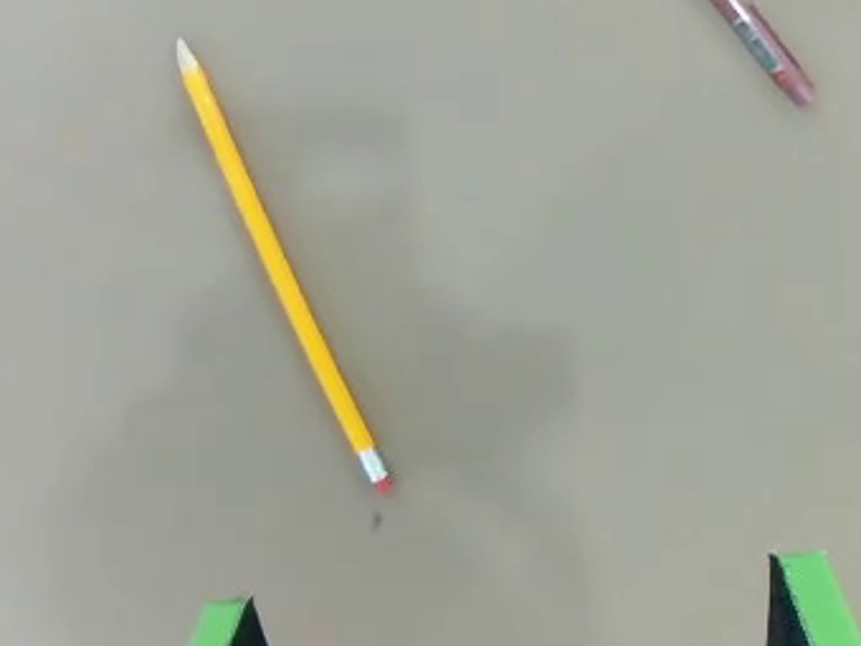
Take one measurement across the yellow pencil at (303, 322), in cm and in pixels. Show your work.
Physical span: about 18.4 cm
Opposite edges: (177, 46), (382, 492)
Span in the image = sqrt((382 - 177)^2 + (492 - 46)^2) = 491 px
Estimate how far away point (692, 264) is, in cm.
35.4
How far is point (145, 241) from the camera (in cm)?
32.2
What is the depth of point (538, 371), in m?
0.351
